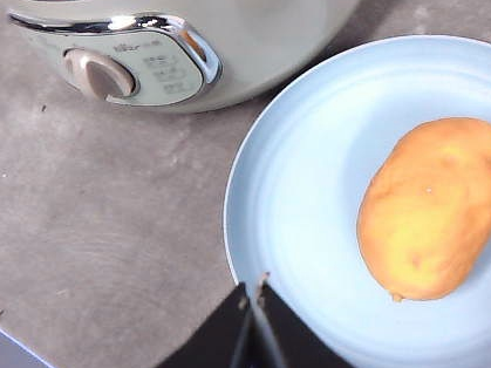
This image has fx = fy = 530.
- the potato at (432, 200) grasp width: 5.8 cm.
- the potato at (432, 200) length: 9.2 cm.
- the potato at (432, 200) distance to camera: 23.8 cm.
